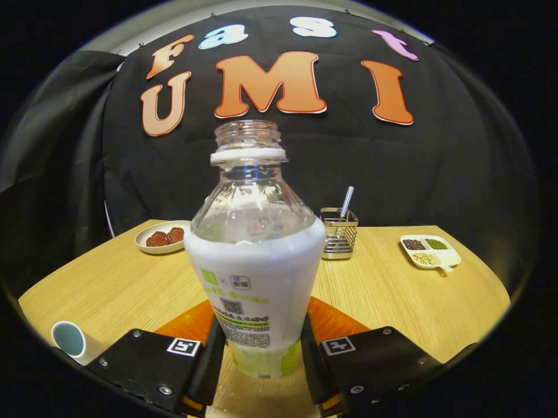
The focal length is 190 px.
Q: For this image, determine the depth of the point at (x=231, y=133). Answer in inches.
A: I'd say 3.1 inches.
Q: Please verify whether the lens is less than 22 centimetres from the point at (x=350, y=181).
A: no
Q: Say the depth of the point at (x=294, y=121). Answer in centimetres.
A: Looks like 50.7 centimetres.
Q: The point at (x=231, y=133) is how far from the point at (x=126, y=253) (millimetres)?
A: Somewhere around 542 millimetres.
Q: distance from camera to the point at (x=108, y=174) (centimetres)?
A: 68.5 centimetres or so.
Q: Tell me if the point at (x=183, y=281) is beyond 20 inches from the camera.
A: no
